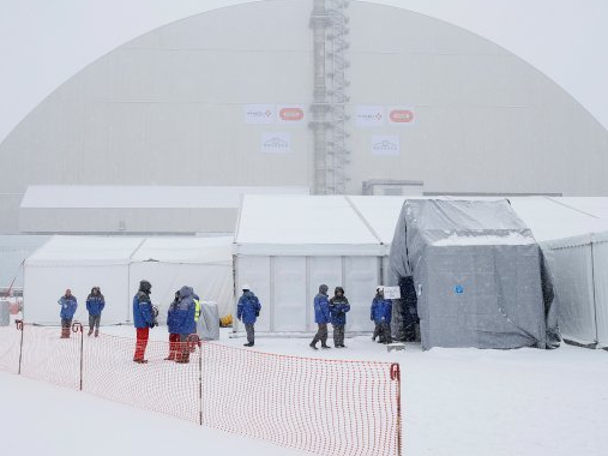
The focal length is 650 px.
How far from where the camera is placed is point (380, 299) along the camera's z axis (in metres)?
14.2

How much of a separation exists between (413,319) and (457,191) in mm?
20342

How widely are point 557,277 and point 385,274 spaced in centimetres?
406

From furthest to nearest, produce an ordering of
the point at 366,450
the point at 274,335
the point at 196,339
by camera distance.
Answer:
the point at 274,335 > the point at 196,339 > the point at 366,450

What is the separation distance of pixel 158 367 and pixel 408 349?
551 cm

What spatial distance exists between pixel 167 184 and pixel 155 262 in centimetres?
1379

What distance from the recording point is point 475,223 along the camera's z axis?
47.0 feet

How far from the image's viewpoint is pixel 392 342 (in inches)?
583

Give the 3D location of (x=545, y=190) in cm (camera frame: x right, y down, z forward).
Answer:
(1323, -207, 3552)

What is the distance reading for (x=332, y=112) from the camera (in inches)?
1376

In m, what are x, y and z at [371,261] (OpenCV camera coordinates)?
(1.71, 0.84, 16.50)

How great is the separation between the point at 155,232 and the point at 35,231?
19.9ft

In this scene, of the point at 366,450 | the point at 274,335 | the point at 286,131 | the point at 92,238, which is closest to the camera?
the point at 366,450

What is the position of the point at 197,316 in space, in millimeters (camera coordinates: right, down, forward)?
(-1981, 1636, 11972)

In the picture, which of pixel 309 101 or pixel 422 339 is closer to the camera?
pixel 422 339

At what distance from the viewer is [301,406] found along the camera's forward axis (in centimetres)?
772

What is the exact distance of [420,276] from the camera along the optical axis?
539 inches

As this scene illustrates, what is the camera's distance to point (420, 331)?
1478 centimetres

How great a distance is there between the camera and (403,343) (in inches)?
559

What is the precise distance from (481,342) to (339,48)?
82.7 feet

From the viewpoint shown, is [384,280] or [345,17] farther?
[345,17]

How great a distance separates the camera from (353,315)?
16.2 m

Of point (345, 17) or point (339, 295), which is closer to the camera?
point (339, 295)
